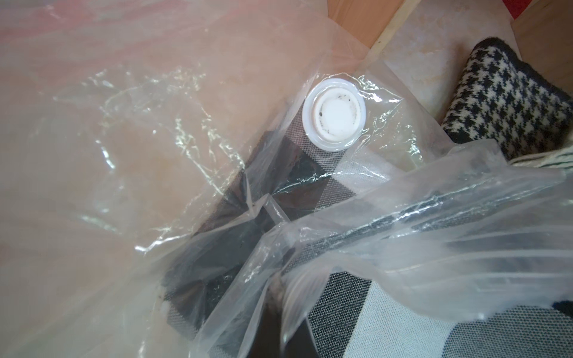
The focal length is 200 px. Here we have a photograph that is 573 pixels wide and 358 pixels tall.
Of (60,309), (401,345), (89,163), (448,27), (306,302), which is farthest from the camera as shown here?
(448,27)

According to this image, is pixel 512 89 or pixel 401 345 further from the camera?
pixel 512 89

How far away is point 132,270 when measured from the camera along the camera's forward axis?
191 mm

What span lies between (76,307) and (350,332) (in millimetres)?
236

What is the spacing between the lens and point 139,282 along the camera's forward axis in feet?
0.625

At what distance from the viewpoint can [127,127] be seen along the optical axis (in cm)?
22.0

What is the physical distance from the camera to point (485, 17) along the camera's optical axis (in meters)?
0.382

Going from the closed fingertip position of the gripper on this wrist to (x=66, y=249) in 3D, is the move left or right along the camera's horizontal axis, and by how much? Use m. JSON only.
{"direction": "left", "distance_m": 0.202}

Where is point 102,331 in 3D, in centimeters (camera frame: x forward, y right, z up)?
(17.8, -16.1, -12.9)

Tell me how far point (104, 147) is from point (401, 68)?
0.407 metres

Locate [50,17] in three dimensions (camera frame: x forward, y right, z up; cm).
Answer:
(23.2, -27.2, 17.2)

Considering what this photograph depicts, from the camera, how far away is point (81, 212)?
195mm

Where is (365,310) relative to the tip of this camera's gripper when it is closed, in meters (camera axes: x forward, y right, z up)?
(0.052, 0.060, -0.042)

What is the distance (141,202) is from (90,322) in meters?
0.103

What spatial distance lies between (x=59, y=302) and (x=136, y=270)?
0.062 meters

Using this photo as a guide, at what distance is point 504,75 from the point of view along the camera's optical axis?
280 millimetres

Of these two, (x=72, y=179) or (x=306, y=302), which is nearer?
(x=306, y=302)

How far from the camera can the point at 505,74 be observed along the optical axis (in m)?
0.280

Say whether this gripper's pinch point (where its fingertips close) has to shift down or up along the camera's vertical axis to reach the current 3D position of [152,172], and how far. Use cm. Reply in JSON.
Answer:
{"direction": "up", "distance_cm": 5.4}

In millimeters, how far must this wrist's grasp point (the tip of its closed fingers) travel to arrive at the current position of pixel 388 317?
103

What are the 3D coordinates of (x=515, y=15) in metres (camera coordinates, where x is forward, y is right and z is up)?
(0.397, 0.461, 0.298)

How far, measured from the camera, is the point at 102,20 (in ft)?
0.799

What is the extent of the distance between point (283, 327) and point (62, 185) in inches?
10.10

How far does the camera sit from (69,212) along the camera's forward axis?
19.3 centimetres

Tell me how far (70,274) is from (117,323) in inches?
2.38

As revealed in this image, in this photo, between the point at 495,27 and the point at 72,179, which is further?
the point at 495,27

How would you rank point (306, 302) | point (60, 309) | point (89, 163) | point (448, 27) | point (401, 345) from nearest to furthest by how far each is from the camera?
point (306, 302) → point (401, 345) → point (60, 309) → point (89, 163) → point (448, 27)
